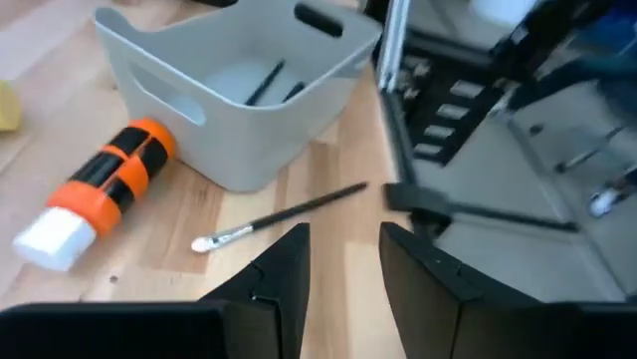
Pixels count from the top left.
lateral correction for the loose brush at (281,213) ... left
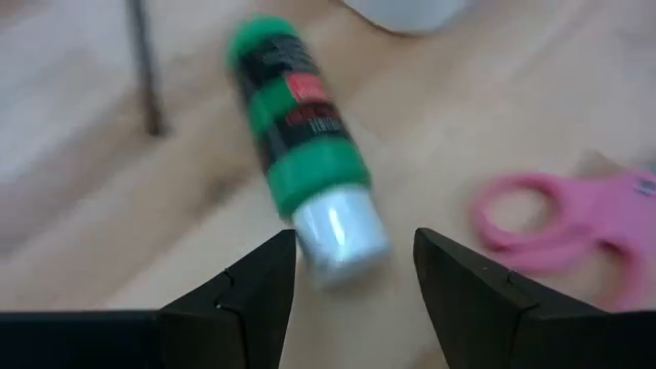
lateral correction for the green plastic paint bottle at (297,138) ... left
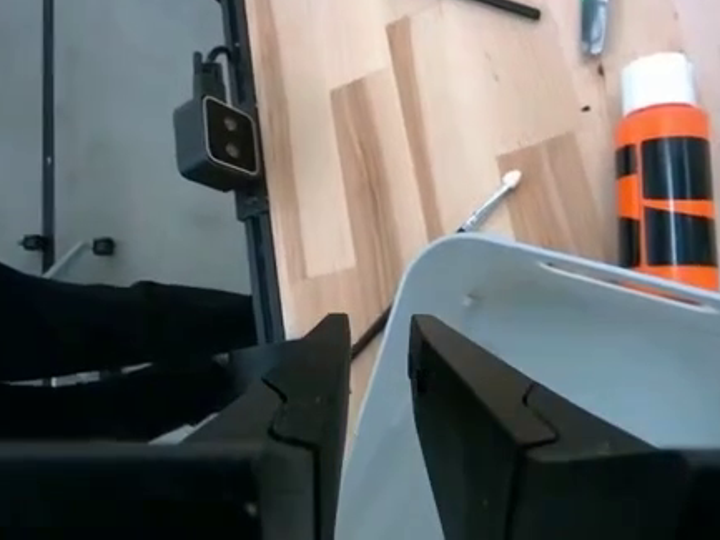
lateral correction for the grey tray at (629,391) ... right
